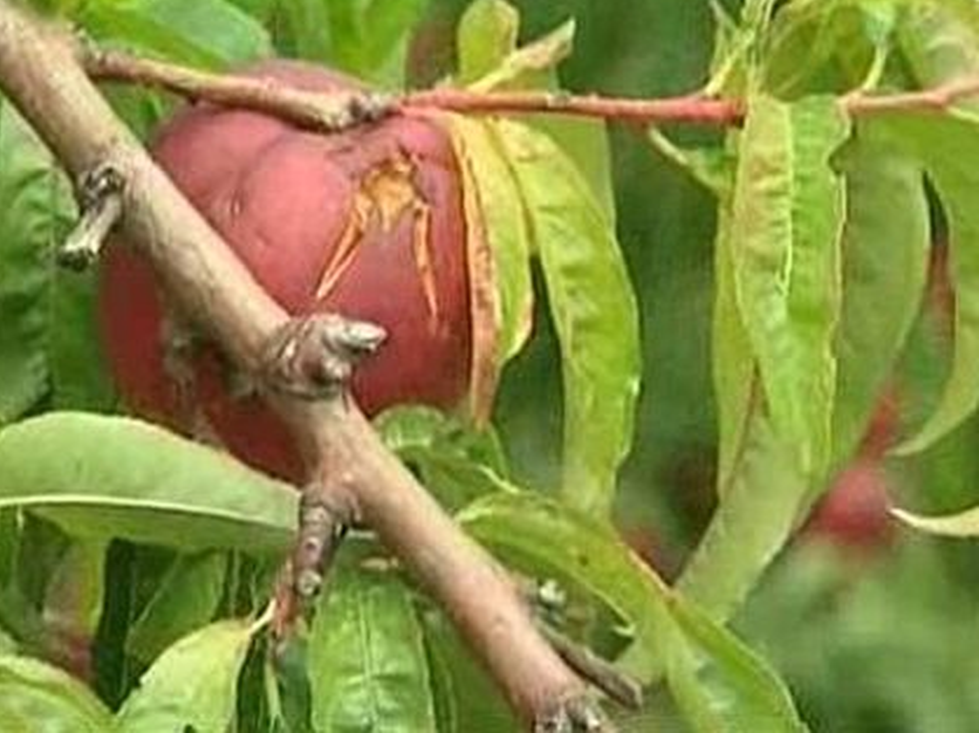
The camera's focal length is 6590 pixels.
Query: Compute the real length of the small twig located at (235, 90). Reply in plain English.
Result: It's 0.050 meters long.
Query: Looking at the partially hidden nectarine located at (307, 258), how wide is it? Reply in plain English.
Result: That'd be about 0.066 meters.
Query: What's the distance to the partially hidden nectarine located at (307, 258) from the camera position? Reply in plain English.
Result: Looks like 1.070 meters.
